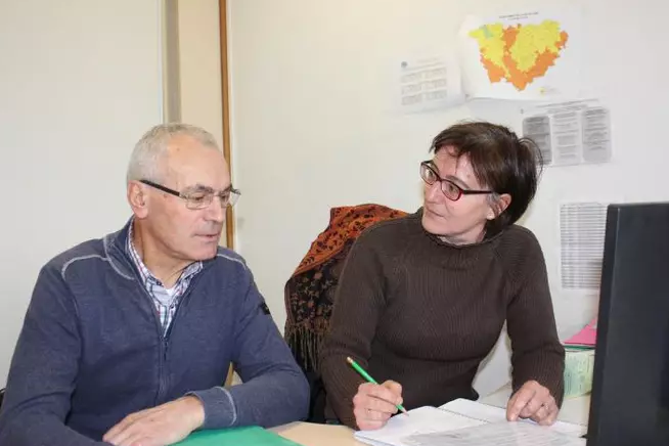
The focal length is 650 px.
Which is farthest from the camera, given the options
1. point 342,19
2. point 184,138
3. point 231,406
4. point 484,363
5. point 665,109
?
point 342,19

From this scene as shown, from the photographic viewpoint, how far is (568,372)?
64.4 inches

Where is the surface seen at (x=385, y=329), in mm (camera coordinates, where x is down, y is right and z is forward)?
(273, 130, 1669)

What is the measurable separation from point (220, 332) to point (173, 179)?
1.18 ft

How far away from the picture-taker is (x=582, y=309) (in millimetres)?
2121

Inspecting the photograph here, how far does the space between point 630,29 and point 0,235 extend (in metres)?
2.21

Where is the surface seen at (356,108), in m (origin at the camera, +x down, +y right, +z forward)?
(-0.48, 0.09, 2.75)

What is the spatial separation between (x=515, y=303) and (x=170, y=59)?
1952 mm

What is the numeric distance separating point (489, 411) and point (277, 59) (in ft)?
7.00

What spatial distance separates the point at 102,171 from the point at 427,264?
151 cm

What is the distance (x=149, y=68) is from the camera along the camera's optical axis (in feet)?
9.01

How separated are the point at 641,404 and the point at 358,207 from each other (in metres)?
1.43

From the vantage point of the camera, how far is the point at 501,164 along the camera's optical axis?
1.64 m

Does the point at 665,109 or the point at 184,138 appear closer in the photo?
the point at 184,138

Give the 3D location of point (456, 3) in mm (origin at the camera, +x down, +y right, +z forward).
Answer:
(-806, 449, 2391)

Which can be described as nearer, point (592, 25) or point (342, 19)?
point (592, 25)

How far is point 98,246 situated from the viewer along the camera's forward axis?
144cm

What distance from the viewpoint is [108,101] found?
261cm

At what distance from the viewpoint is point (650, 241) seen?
69 cm

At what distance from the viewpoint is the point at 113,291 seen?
4.49 feet

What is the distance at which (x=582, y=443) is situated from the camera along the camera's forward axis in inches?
44.6

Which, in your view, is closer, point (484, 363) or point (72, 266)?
point (72, 266)

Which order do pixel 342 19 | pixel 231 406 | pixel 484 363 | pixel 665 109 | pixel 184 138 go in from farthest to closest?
pixel 342 19 → pixel 484 363 → pixel 665 109 → pixel 184 138 → pixel 231 406
